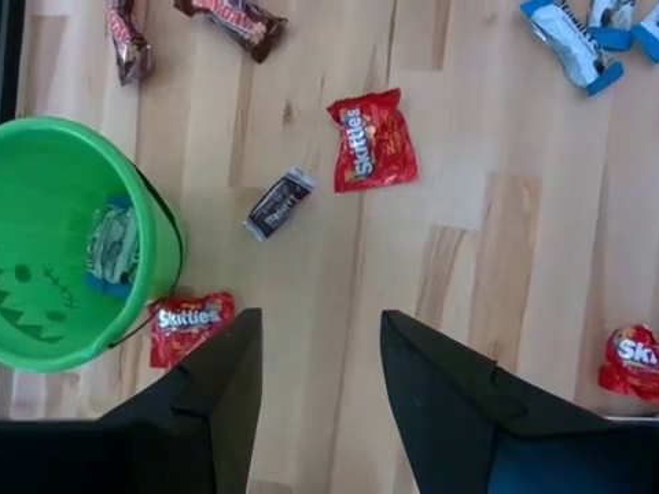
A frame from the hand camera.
1. Pushing the green bucket at 36,173 from its right side in the image, would it travel toward the middle or the edge of the photo?
The edge.
2. Which half of the frame is the worse place to drop a tool that must not touch the green bucket at 36,173, right or left?
Left.
